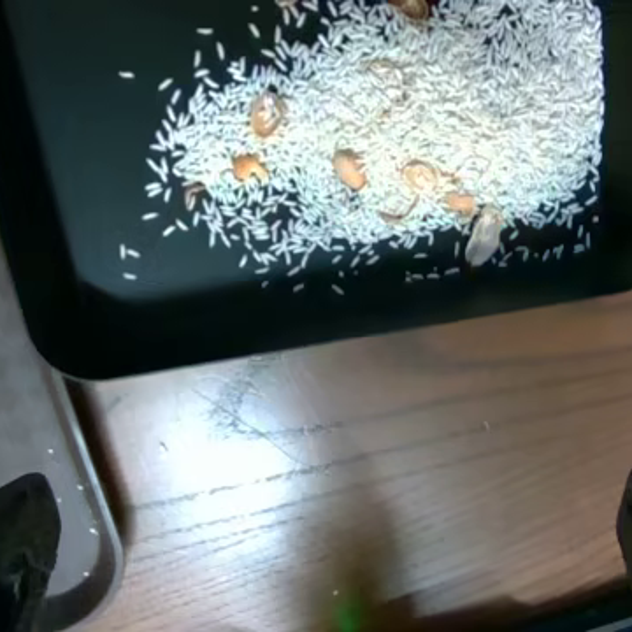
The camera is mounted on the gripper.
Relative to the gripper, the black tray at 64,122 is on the left.
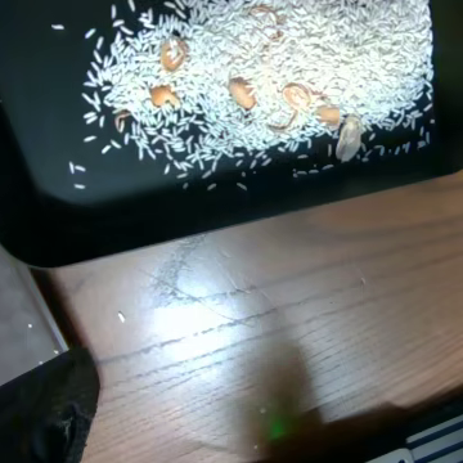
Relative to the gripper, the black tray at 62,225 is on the left.
